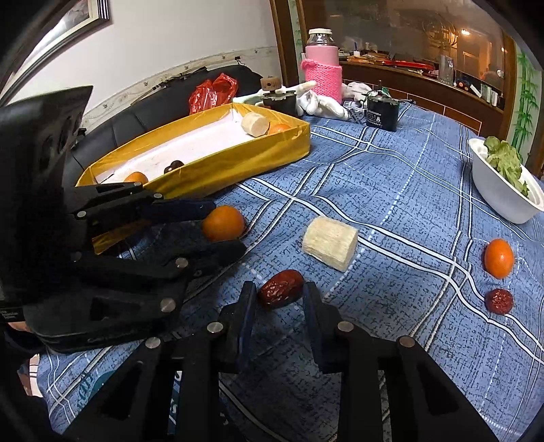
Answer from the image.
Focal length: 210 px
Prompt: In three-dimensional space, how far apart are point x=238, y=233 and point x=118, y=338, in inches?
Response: 4.3 inches

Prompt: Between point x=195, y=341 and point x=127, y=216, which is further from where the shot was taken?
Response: Point x=127, y=216

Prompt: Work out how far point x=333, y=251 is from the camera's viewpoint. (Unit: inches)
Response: 5.0 inches

